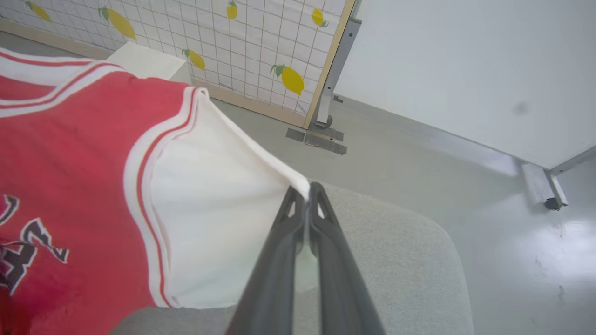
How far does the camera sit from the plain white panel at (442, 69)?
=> 0.813 m
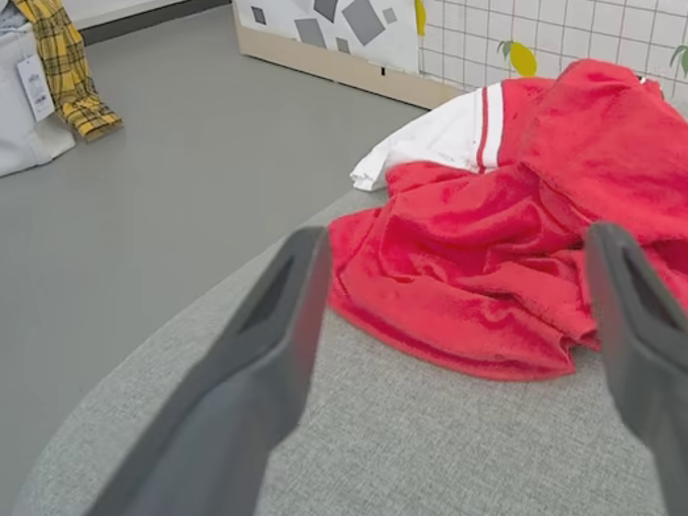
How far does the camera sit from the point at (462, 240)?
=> 0.314 m
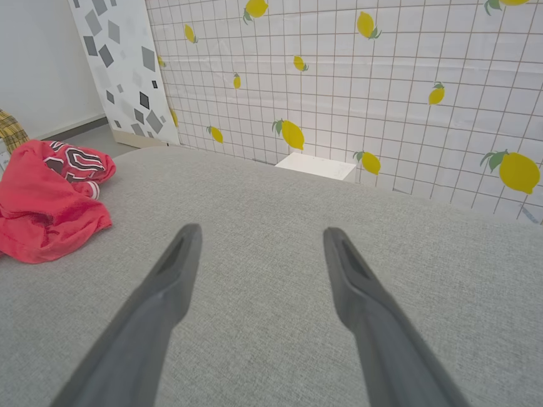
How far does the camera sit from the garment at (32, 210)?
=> 0.319 m
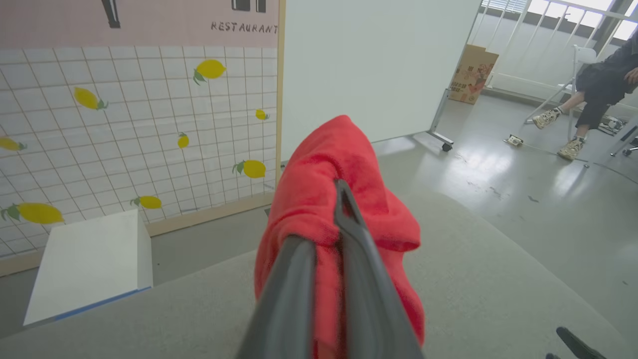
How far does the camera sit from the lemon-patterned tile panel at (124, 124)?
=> 0.608 m
